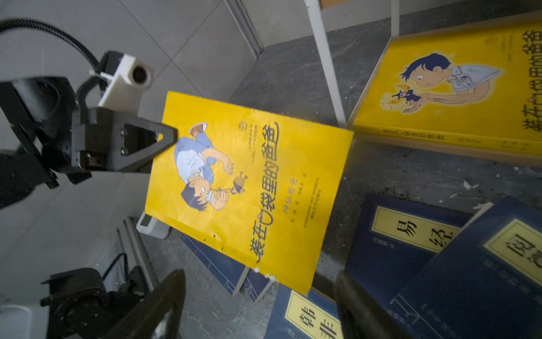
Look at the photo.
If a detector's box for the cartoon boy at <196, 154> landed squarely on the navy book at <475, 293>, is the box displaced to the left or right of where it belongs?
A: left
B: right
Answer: B
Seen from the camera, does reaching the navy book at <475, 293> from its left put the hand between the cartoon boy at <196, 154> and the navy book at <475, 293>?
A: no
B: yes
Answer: B
